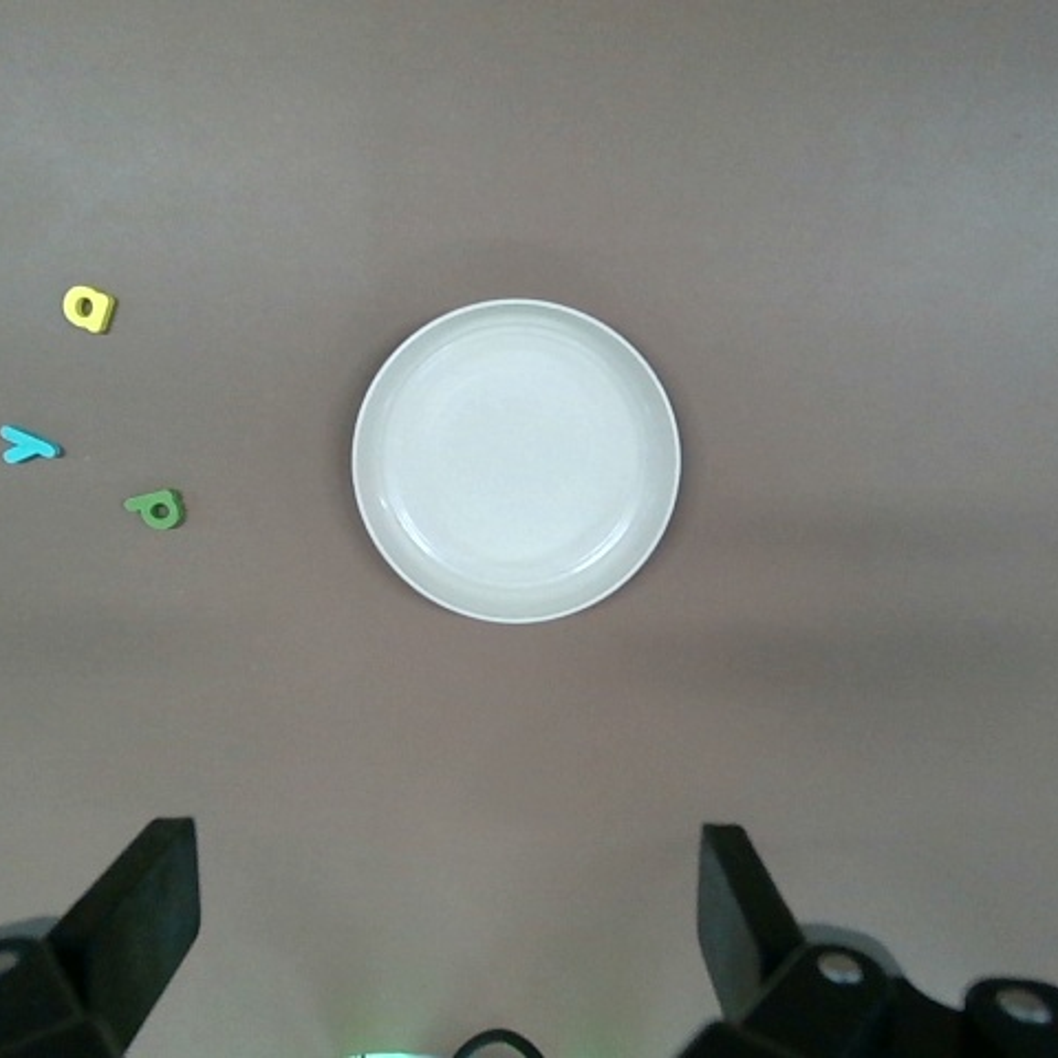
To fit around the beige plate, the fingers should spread 7.9in.
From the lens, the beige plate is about 21.1in away.
